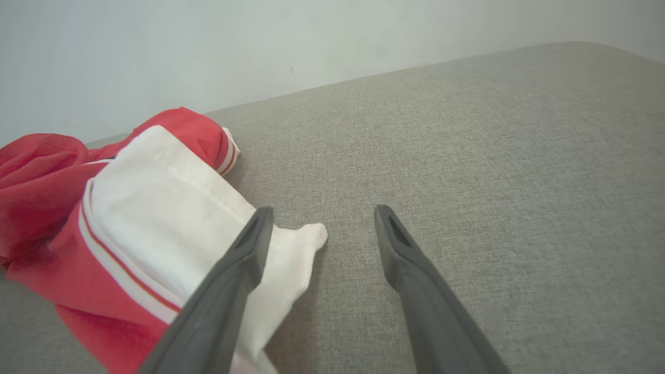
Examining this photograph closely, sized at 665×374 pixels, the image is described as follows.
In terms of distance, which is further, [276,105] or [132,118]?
[132,118]

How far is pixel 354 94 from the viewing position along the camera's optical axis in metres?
0.30

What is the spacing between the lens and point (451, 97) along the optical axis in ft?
0.79

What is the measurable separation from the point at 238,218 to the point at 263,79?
1.542 feet

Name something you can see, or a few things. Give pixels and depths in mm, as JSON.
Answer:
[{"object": "white cloth", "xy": [172, 208], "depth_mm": 136}]

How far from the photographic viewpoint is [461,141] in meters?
0.19

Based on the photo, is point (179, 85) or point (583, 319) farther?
point (179, 85)

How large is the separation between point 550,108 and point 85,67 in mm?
806

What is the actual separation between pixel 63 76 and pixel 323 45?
582mm

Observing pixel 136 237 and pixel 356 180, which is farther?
pixel 356 180

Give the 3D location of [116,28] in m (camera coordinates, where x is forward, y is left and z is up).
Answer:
(0.460, 0.425, 0.348)

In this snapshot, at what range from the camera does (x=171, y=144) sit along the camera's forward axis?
0.15 m

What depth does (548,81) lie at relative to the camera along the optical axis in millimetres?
232

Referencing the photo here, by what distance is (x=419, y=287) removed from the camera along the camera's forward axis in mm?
72

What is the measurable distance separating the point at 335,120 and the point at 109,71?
58.3 cm

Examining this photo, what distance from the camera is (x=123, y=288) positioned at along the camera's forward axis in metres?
0.12

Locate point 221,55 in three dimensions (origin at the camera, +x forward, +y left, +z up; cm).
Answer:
(49.2, 22.6, 30.1)

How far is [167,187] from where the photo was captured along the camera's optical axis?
14.2 centimetres
